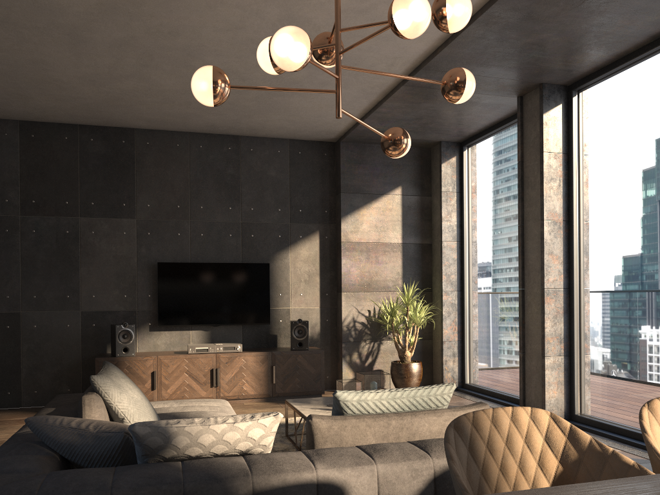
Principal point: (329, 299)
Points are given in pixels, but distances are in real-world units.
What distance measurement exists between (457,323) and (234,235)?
2872 mm

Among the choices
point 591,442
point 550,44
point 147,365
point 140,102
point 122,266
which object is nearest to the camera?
point 591,442

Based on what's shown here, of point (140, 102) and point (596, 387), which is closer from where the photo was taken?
point (596, 387)

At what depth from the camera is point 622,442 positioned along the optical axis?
14.4 ft

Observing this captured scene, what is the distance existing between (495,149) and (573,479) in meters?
5.30

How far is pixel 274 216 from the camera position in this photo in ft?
22.3

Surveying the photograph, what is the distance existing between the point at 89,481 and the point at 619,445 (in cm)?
392

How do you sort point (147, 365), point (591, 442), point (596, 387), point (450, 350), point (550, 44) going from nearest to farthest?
point (591, 442) → point (550, 44) → point (596, 387) → point (147, 365) → point (450, 350)

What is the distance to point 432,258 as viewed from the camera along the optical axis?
23.5 ft

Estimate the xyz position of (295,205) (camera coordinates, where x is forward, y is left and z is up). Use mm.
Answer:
(6871, 416, 1140)

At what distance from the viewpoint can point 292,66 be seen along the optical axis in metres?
2.53

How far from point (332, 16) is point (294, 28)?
5.20ft

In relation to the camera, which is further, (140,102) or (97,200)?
(97,200)

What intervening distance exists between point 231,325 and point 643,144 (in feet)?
14.5

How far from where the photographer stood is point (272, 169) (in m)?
6.79

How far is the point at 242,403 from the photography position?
616cm

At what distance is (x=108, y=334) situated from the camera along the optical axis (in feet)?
20.6

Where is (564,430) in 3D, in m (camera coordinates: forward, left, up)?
(1.58, -0.65, -0.36)

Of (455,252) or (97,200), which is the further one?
(455,252)

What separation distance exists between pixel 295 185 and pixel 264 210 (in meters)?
0.49

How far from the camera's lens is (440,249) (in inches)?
271

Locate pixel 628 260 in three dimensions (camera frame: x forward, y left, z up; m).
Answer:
(4.47, -2.34, 0.31)

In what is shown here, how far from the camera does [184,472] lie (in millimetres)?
1824
